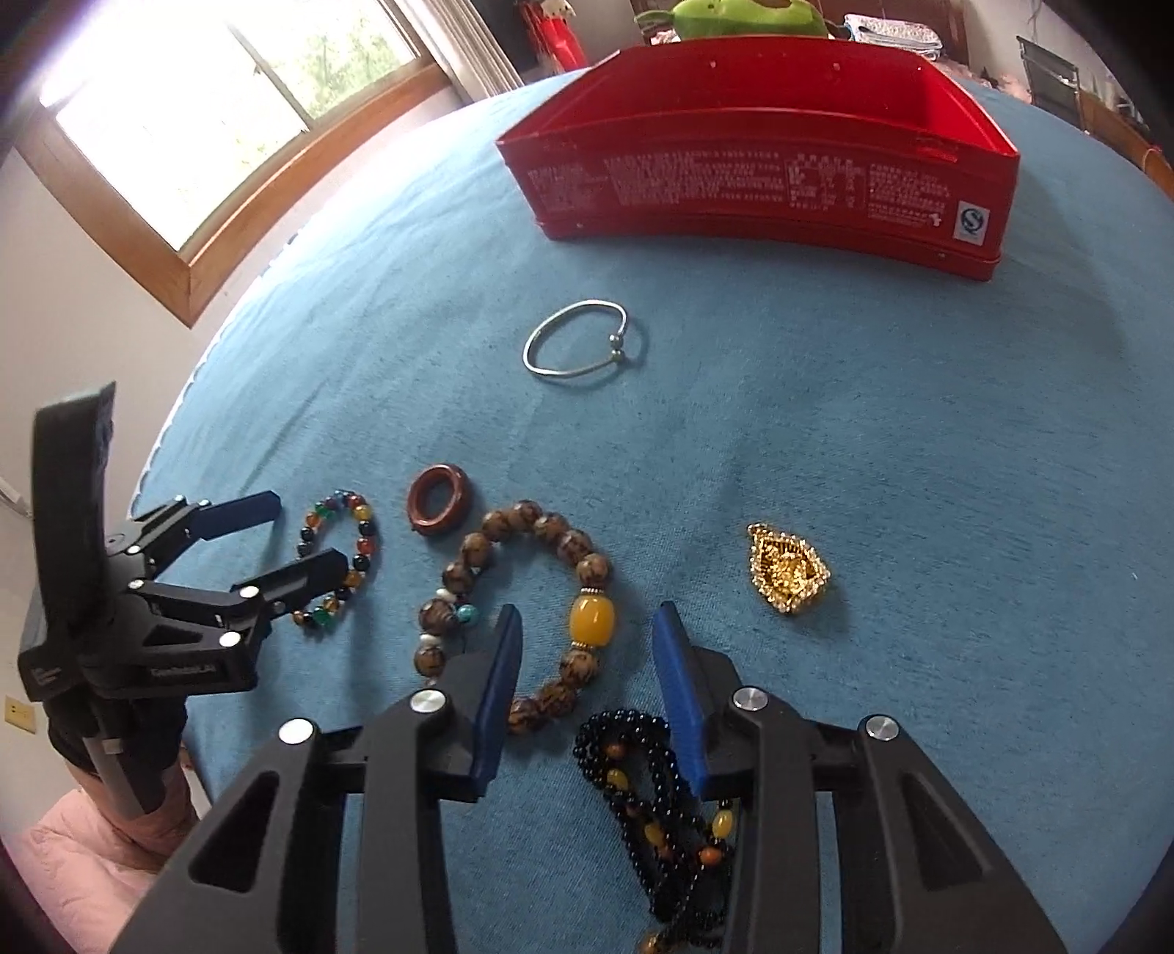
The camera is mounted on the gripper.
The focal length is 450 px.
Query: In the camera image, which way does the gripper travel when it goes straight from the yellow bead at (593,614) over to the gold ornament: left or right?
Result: right
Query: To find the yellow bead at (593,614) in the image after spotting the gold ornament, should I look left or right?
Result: left
